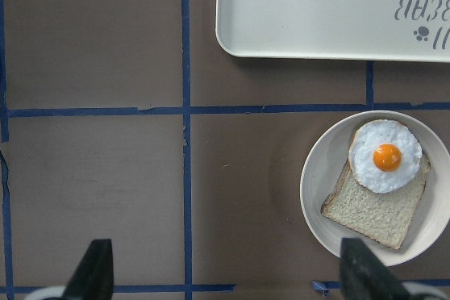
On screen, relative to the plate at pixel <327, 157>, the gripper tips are lower.
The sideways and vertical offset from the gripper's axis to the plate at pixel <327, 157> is 161 mm right and 34 mm down.
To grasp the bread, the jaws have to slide right.
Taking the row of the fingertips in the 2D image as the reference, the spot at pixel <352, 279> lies below it.
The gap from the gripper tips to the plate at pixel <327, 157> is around 366 mm.
